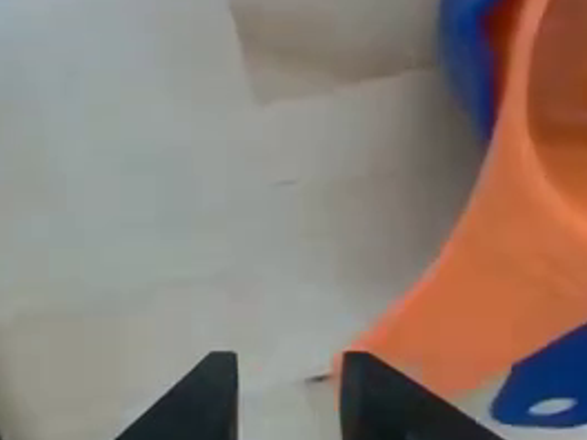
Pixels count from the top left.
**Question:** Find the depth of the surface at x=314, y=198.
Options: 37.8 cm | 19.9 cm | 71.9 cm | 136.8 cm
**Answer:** 19.9 cm

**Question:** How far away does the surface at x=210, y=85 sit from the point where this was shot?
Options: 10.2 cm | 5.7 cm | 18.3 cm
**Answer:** 18.3 cm

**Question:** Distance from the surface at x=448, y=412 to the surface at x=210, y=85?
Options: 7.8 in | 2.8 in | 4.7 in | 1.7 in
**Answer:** 4.7 in

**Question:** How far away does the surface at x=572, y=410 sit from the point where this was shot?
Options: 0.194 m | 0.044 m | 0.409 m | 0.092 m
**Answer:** 0.194 m

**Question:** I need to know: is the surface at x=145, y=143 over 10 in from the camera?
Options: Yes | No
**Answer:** No

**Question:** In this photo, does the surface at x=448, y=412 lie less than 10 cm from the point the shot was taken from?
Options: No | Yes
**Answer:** Yes

